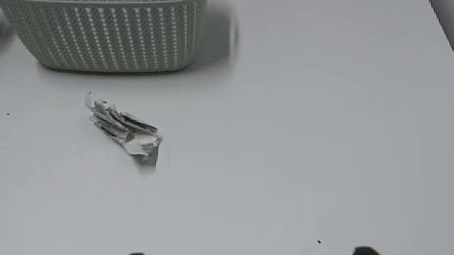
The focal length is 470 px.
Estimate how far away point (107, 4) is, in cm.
42.6
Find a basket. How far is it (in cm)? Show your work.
Location: (79, 24)
Endpoints: (11, 24), (201, 24)
Span in the image = 201 − 11 = 190 px
Actual span ≈ 18.2 cm
Depth = focal length × actual span ÷ span in the image = 470 × 18.2 ÷ 190 = 45.0 cm
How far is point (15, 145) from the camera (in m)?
0.438
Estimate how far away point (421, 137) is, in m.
0.453
